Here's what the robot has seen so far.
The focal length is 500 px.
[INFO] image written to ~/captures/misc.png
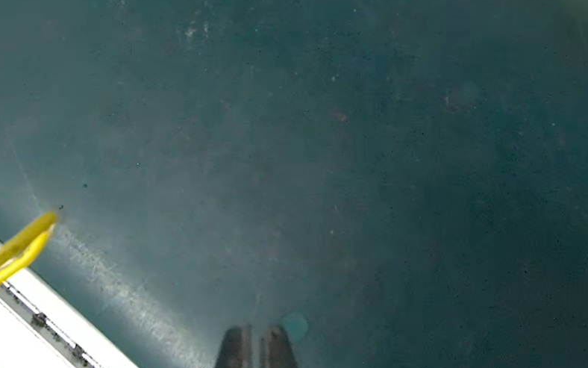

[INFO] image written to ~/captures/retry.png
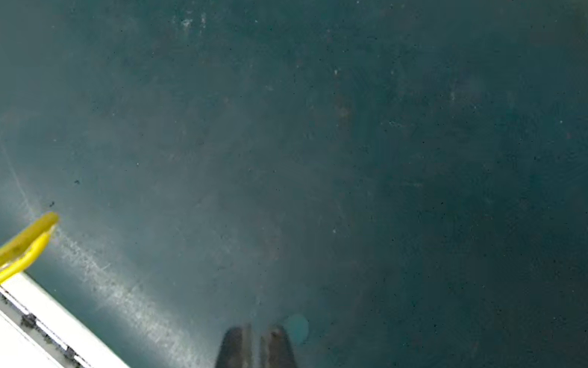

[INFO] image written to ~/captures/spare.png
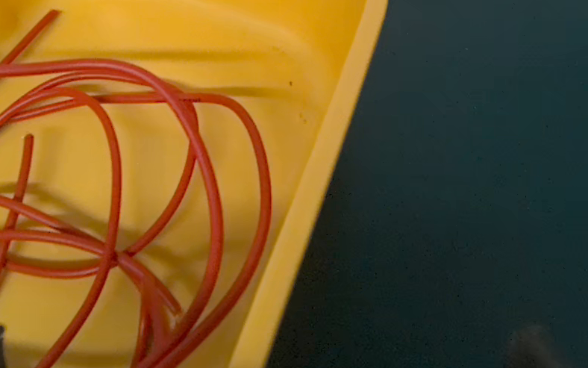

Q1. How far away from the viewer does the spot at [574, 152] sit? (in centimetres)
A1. 19 cm

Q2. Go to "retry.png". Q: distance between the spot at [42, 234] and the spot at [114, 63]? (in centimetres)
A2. 9 cm

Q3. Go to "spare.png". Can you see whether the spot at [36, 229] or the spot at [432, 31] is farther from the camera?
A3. The spot at [432, 31]

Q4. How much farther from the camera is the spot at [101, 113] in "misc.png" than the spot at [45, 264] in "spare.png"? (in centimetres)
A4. 10 cm

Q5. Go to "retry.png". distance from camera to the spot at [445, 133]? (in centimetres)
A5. 25 cm

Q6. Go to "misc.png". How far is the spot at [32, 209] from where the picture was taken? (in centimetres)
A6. 27 cm

